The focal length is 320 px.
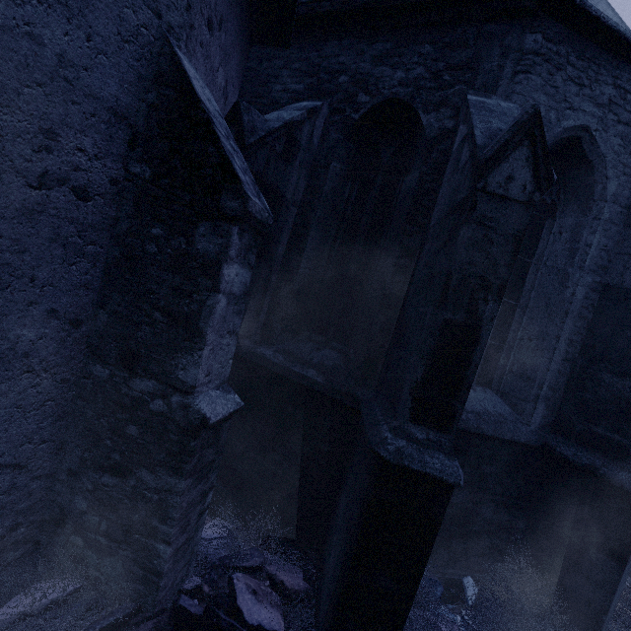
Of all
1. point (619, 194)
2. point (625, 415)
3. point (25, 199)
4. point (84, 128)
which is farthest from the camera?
point (619, 194)

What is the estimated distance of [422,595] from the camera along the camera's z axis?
11.8 feet

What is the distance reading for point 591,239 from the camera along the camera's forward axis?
167 inches

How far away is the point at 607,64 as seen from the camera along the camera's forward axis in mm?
3963

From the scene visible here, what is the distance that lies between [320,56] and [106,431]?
585 centimetres

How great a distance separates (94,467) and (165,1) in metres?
4.04

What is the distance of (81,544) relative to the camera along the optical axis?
2875 mm

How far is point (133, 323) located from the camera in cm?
274

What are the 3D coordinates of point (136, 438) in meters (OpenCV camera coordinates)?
(-1.57, 1.08, 2.77)

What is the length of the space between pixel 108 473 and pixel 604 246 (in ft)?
21.0

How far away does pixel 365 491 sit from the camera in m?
2.73

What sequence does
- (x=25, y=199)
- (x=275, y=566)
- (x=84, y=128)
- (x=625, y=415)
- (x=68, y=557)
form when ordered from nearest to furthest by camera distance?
(x=25, y=199)
(x=84, y=128)
(x=68, y=557)
(x=275, y=566)
(x=625, y=415)

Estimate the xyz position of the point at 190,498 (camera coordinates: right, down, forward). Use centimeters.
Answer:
(-113, 166, 286)

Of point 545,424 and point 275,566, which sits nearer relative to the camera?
point 275,566

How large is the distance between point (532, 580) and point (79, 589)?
17.2 feet

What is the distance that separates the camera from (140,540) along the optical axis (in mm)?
2773

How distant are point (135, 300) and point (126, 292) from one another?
0.36ft

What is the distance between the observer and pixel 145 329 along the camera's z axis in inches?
107

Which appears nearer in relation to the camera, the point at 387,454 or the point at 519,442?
the point at 387,454

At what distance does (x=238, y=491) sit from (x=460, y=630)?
318 centimetres

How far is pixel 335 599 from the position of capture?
2.74 meters

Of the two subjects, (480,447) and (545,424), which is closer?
(480,447)

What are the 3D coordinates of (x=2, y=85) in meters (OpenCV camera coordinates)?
(-1.96, -1.44, 1.97)
